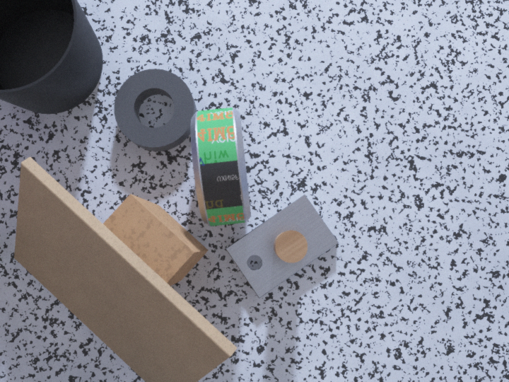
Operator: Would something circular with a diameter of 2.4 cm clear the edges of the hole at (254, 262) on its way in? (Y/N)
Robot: N.
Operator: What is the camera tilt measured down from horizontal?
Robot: 85 deg.
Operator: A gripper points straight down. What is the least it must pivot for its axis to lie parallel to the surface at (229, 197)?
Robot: 53 deg.
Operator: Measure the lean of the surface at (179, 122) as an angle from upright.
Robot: 90 deg.
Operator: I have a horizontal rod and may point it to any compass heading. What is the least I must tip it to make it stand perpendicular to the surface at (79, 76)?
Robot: 4 deg.
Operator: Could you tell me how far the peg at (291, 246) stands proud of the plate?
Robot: 3.6 cm.
